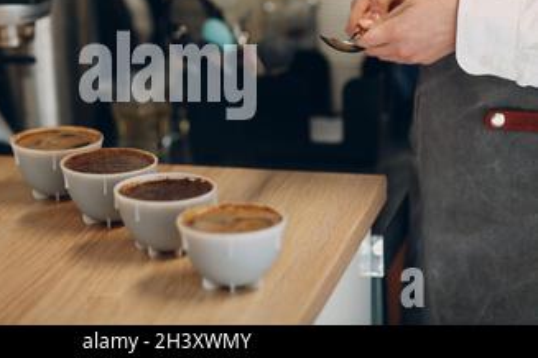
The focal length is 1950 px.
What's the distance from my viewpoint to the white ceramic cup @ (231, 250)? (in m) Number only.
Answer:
1.693
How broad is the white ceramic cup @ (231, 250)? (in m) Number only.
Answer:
0.083
